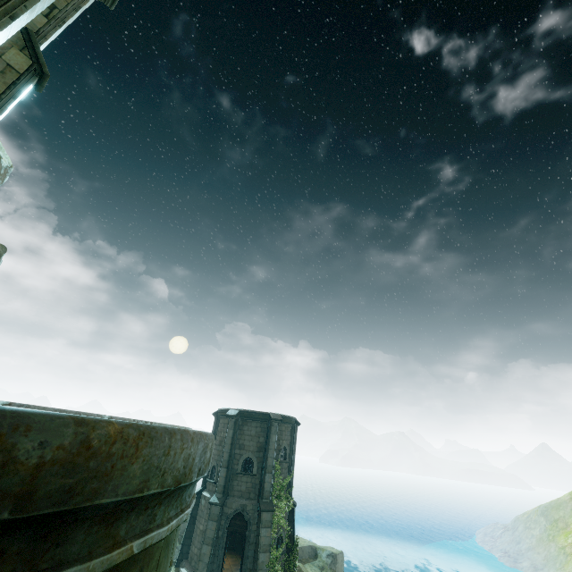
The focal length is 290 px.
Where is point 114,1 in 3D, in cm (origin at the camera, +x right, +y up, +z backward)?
(-724, 1204, -1209)

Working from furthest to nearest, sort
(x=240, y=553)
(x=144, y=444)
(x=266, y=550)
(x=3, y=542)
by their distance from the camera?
(x=240, y=553) > (x=266, y=550) > (x=144, y=444) > (x=3, y=542)

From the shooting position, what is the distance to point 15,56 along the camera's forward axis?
333 inches

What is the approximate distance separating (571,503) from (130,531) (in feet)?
243

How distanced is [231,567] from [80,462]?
26946 mm

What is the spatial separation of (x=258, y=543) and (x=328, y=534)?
71.3m

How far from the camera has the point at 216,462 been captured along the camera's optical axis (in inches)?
851

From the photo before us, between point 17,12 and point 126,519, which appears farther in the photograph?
point 17,12

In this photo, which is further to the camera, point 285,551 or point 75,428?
point 285,551

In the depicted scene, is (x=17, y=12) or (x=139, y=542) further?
(x=17, y=12)

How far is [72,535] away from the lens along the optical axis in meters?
1.04

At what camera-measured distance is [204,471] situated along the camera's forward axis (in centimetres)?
200

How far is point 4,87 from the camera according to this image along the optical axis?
8062 millimetres

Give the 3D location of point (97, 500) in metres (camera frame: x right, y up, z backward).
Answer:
(-0.69, -0.79, -1.05)

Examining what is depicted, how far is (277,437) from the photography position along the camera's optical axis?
22.2 metres

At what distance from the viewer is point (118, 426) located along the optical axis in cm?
117

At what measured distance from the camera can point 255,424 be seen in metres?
22.0

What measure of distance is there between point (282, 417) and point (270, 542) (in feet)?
24.6

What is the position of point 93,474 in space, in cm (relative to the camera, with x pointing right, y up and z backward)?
(-70, -68, -104)

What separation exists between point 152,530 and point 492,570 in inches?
2655

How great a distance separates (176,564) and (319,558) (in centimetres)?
1193

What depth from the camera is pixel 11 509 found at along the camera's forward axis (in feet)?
2.67

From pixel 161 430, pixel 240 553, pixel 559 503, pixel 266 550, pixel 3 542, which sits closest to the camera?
pixel 3 542
